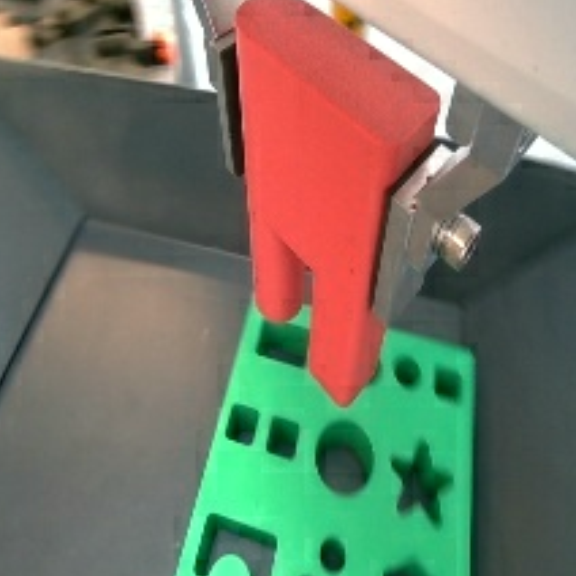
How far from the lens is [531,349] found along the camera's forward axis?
0.407m

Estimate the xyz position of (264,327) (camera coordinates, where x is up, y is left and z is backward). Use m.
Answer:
(-0.031, 0.024, -0.445)

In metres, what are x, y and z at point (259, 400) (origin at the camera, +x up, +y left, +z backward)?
(-0.080, 0.027, -0.401)

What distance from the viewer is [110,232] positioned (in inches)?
21.91

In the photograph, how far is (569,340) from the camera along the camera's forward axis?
38.0cm

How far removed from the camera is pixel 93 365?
1.553 feet

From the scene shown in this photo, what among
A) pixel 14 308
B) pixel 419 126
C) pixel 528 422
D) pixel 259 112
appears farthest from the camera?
pixel 14 308

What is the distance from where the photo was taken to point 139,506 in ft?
1.338

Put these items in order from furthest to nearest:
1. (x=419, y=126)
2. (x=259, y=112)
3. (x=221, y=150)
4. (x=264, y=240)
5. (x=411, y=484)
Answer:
(x=221, y=150) > (x=411, y=484) > (x=264, y=240) > (x=259, y=112) > (x=419, y=126)

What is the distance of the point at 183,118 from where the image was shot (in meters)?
0.442

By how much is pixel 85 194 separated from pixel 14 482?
0.868 ft

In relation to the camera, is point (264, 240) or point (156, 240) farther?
point (156, 240)

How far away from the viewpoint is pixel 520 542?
13.57 inches

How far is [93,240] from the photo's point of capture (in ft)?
1.807

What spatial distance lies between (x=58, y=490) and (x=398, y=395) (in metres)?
0.339

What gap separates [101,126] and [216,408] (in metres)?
0.265

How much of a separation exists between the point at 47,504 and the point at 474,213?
0.481m

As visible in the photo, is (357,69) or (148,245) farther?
(148,245)

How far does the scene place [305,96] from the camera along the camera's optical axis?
0.110 m

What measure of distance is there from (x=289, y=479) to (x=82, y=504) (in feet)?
0.679

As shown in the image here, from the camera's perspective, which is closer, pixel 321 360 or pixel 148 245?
pixel 321 360

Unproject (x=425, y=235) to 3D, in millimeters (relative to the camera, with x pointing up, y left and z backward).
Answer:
(10, -34, -105)

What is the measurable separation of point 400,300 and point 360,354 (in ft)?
0.107
